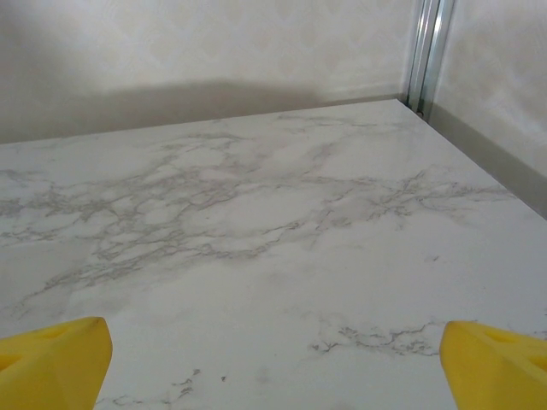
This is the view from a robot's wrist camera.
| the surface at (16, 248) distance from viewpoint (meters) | 0.269 |
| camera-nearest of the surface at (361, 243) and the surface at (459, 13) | surface at (361, 243) |
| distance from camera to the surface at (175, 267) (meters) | 0.243 |
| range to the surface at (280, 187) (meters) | 0.315 |
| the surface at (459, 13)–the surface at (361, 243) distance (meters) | 0.324 |
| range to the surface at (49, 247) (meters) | 0.268 |
